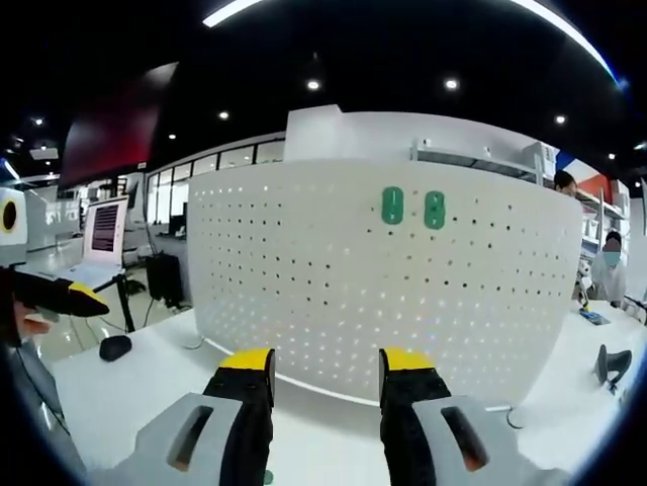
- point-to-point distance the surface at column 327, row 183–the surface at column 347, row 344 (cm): 22.4
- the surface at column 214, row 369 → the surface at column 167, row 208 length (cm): 592.0
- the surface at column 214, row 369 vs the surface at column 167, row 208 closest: surface at column 214, row 369
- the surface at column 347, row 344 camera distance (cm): 28.7
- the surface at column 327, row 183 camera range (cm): 26.5
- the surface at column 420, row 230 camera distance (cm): 23.4
